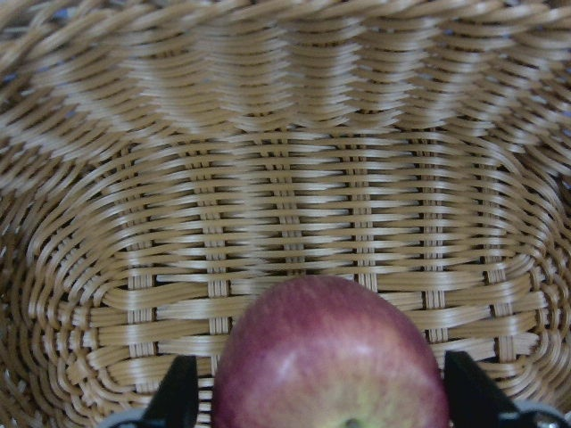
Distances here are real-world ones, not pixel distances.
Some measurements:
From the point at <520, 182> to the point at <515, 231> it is 2.2 centimeters.
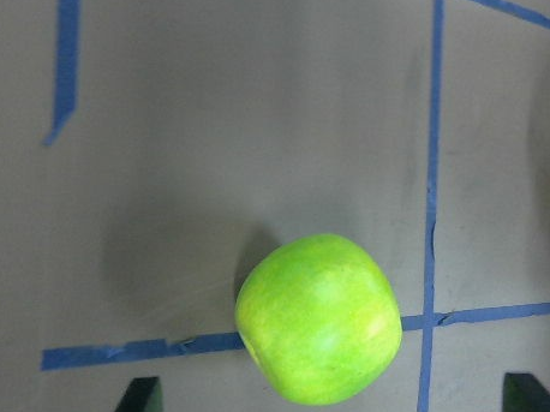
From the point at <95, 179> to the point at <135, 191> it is 2.0 centimeters.
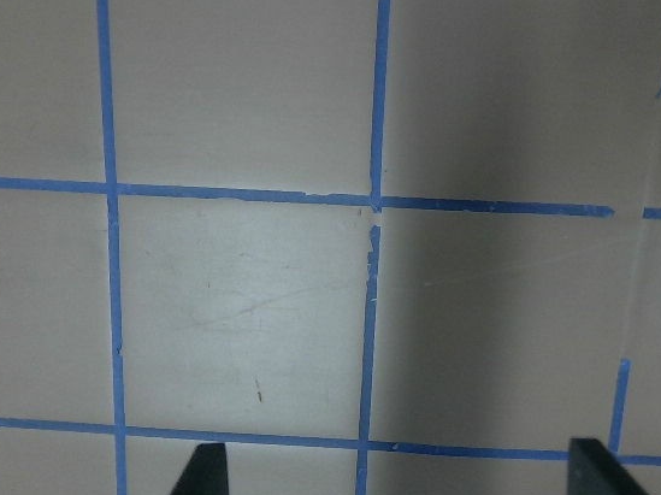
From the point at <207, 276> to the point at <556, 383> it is 34.0 centimeters.
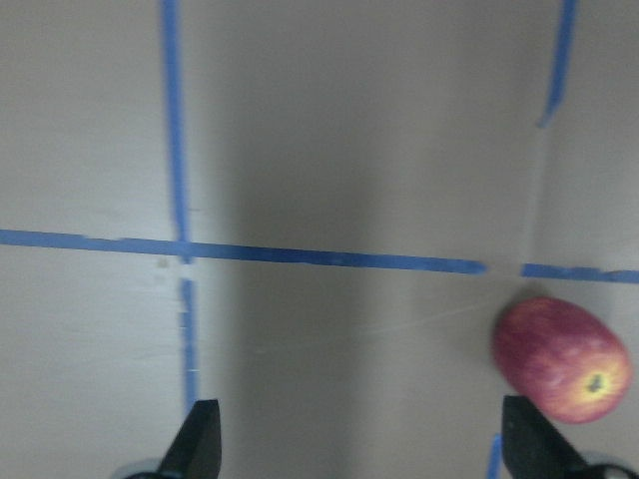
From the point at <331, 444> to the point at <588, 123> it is 29.7 centimeters.
